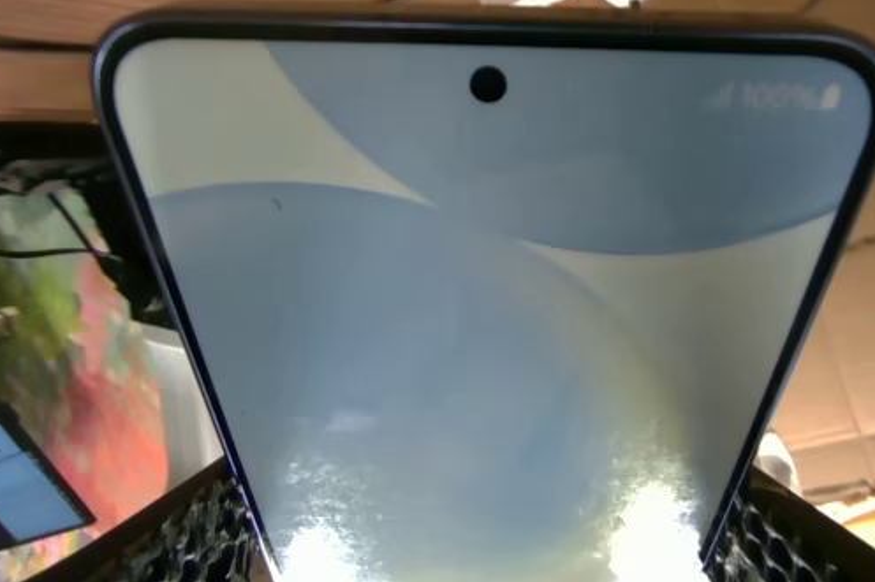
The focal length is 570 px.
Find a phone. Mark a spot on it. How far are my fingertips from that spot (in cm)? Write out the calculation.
Where the fingertips would meet: at (490, 486), depth ≈ 9.5 cm
Phone: at (497, 213), depth ≈ 6.2 cm
Forward = object depth - fingertip depth = 6.2 - 9.5 = -3.3 cm
Right of the fingertips ≈ 0.1 cm
Down from the fingertips ≈ -4.1 cm
Total distance = sqrt(forward^2 + right^2 + down^2) = sqrt((-3.3)^2 + 0.1^2 + (-4.1)^2) = 5.3 cm
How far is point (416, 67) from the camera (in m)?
0.06
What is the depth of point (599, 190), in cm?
6.1
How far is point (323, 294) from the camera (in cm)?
6.9
